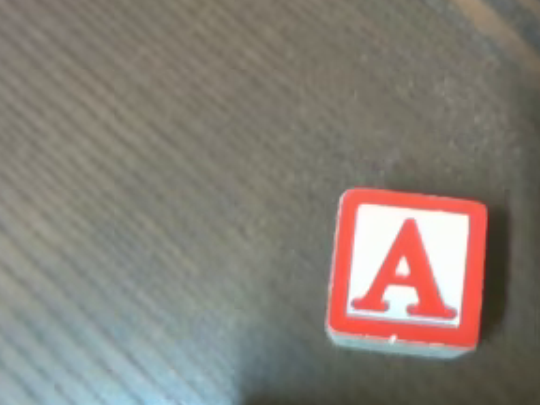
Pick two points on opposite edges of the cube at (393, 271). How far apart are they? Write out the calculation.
Physical span ≈ 3.0 cm
Edge pixels: (332, 265), (482, 280)
Span in the image = √((482 − 332)² + (280 − 265)²) = 151 px
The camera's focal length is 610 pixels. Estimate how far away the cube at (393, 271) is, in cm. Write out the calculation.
Depth = focal length × physical span ÷ span in the image = 610 × 3.0 ÷ 151 = 12.1 cm
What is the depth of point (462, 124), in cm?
16.0
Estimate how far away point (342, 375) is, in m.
0.15
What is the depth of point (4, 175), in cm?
15.6
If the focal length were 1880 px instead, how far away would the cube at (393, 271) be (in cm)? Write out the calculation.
Depth = focal length × physical span ÷ span in the image = 1880 × 3.0 ÷ 151 = 37.4 cm
